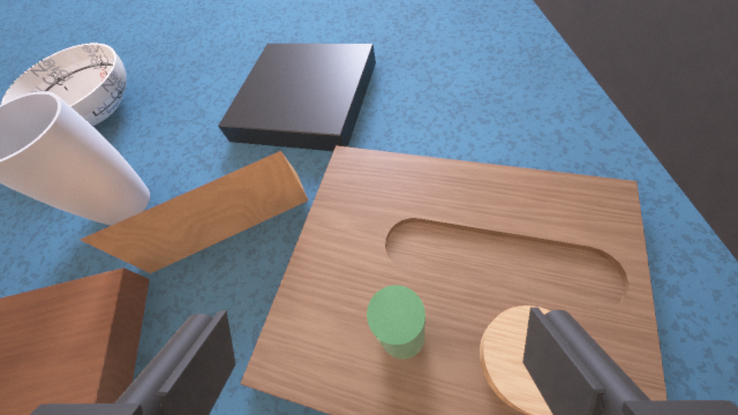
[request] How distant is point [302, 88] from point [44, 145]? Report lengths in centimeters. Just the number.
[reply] 17.8
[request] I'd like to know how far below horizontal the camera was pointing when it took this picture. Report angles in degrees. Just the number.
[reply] 58
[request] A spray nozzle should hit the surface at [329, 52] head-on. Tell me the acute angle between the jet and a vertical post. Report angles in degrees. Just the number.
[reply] 0
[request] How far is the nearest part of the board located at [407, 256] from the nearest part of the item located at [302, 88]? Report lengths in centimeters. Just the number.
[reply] 0.5
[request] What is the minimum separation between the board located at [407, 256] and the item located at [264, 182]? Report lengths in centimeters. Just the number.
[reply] 1.2
